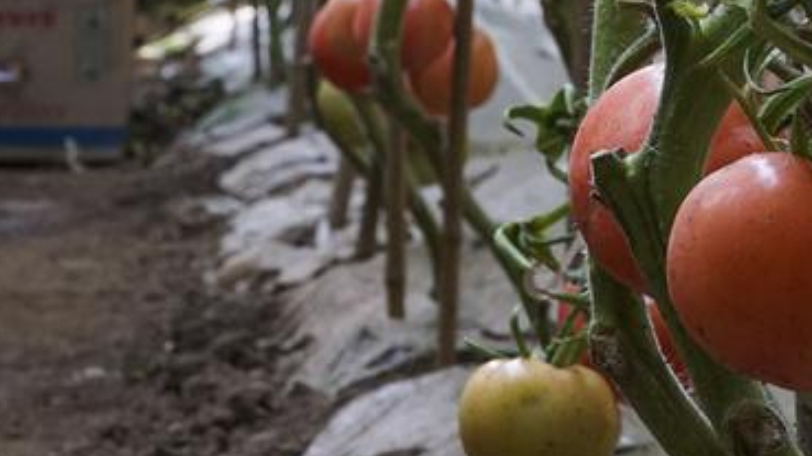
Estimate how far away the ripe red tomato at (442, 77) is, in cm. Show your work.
Edge pixels: (421, 107), (495, 44)
True size ≈ 12.3 cm
Size in pixels = sqrt((495 - 421)^2 + (107 - 44)^2) = 97 px
Focal length ≈ 2290 px
Depth = focal length * true size / size in pixels = 2290 * 12.3 / 97 = 290.4 cm
